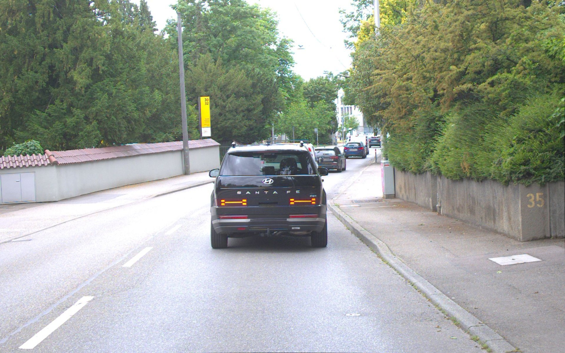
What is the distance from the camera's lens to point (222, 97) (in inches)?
3009

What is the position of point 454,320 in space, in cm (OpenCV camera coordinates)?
(162, 136, 936)

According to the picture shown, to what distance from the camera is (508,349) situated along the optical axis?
7754 millimetres

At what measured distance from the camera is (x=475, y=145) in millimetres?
17162

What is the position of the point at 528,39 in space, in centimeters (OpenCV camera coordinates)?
(425, -226, 1725)

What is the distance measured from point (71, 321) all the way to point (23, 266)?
229 inches

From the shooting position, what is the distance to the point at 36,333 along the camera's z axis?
340 inches

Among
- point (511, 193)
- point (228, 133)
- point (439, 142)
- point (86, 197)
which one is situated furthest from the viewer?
point (228, 133)

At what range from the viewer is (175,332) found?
8.72m

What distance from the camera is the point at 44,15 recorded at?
147 feet

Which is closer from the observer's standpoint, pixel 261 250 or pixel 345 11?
pixel 261 250

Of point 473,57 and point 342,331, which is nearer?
point 342,331

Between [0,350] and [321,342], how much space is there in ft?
8.30

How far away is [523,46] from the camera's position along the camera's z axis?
16878 mm

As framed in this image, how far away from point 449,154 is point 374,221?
2.14m

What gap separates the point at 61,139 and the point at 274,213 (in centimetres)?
3015

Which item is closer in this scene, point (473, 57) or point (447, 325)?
point (447, 325)

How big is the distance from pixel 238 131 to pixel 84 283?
2585 inches

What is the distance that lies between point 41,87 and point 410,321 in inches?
1476

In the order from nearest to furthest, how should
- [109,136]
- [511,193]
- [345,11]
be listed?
[511,193], [109,136], [345,11]

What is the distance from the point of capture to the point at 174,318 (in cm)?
937

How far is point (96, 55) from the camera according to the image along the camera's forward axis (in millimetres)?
43700

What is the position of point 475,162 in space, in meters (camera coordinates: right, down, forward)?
(3.25, -0.17, 16.76)
